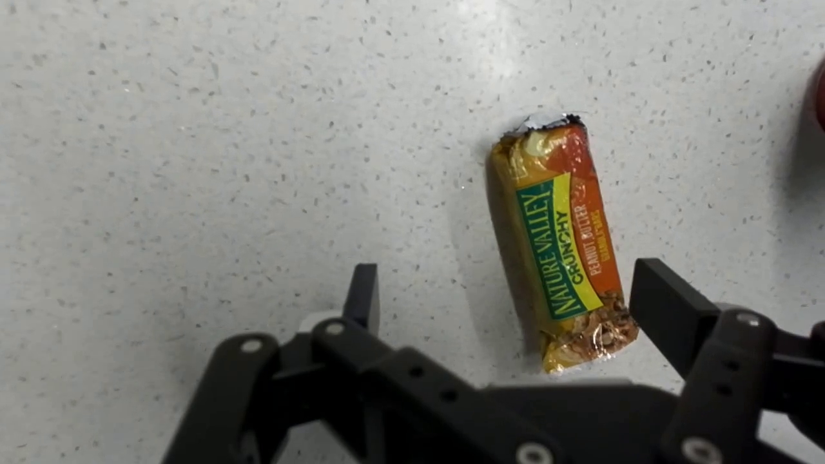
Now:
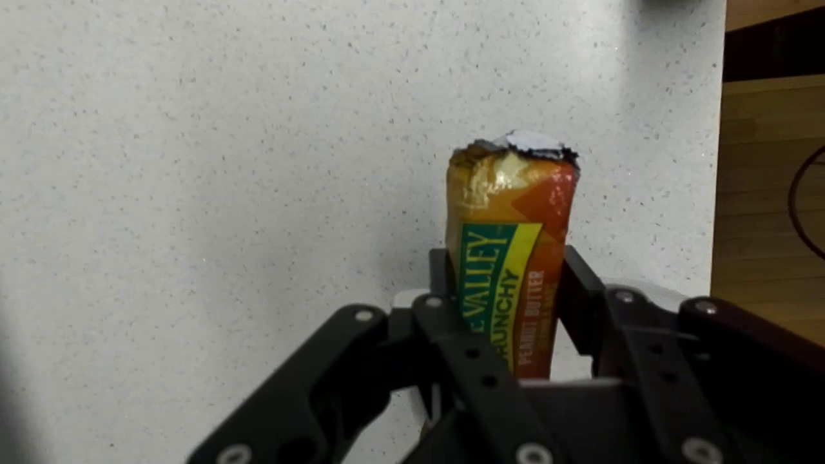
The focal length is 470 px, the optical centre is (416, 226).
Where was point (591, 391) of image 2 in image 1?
on the gripper
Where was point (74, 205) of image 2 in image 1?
out of view
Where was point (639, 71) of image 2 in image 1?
[793, 240]
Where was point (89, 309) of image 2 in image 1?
out of view
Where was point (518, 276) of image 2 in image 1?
moved
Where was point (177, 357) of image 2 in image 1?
out of view
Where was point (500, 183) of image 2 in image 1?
moved
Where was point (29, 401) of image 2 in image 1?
out of view
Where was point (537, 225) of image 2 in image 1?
moved
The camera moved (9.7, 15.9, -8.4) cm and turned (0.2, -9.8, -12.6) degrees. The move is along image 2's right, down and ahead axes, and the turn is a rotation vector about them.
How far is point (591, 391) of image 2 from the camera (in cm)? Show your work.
Match in image 1: it moves with the camera, so can't triangulate
Depth ≈ 9.3 cm
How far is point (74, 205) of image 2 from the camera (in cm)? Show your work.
Match in image 1: out of view, so can't triangulate
Depth ≈ 35.9 cm
